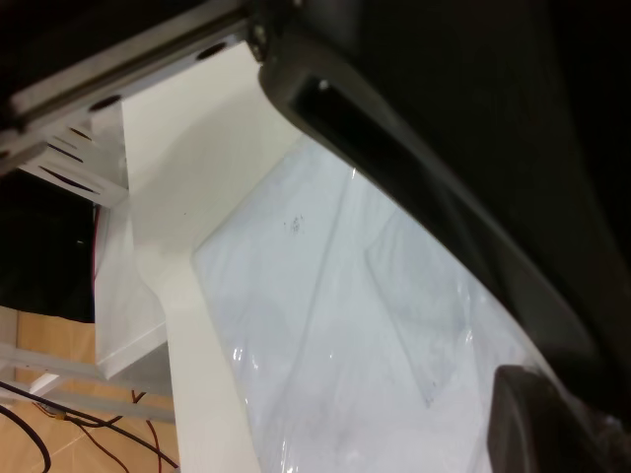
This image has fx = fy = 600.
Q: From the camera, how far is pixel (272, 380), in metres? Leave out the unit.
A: 0.330
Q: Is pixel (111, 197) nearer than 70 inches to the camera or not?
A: Yep.
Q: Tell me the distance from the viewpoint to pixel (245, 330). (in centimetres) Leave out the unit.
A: 35.6
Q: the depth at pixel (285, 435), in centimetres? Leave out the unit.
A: 31.2
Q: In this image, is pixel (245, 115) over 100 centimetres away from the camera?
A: Nope.
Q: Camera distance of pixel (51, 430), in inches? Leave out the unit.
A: 73.0
